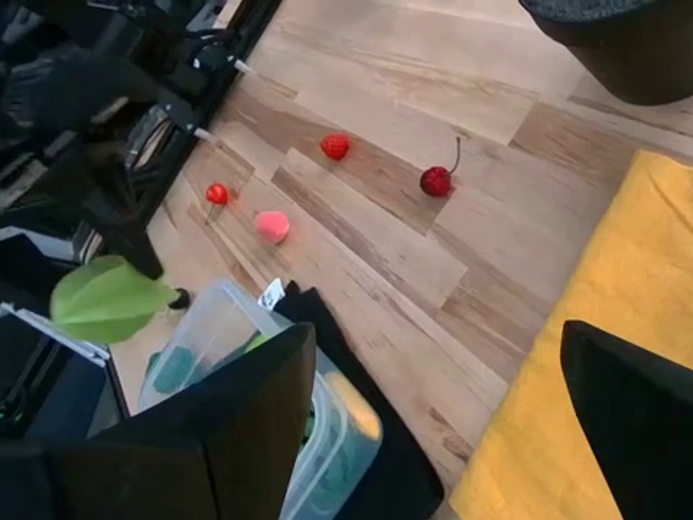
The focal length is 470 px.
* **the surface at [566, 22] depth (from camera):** 0.213 m
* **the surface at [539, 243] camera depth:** 0.286 m
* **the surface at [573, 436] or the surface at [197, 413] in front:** the surface at [197, 413]
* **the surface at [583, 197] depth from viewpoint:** 0.275 m
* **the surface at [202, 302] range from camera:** 0.363 m
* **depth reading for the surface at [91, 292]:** 0.250 m
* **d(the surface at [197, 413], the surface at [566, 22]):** 0.236 m
